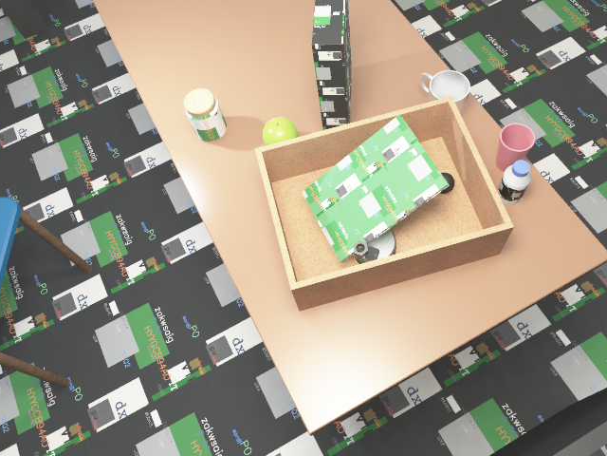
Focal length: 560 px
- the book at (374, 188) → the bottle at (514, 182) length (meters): 0.266
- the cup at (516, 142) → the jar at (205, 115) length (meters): 0.640
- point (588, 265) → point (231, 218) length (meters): 0.702
